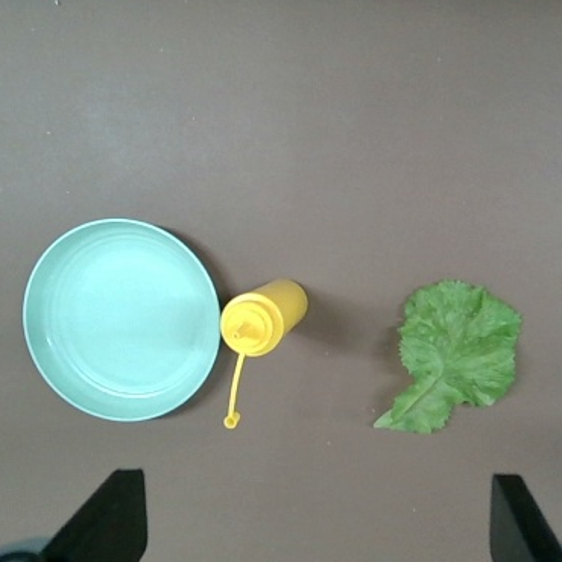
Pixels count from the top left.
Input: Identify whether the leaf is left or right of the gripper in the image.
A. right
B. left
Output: A
